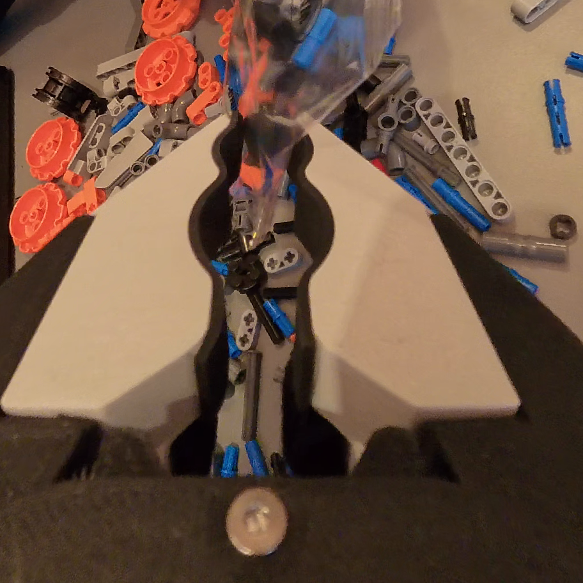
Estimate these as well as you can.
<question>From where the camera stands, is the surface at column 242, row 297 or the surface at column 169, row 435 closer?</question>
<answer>surface at column 169, row 435</answer>
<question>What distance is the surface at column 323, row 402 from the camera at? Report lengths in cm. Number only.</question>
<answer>8.3</answer>
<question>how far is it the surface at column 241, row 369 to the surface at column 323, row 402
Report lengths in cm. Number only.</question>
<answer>13.2</answer>
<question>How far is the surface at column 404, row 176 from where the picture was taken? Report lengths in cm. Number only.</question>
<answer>19.1</answer>
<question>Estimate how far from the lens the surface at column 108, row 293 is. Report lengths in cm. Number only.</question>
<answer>7.9</answer>
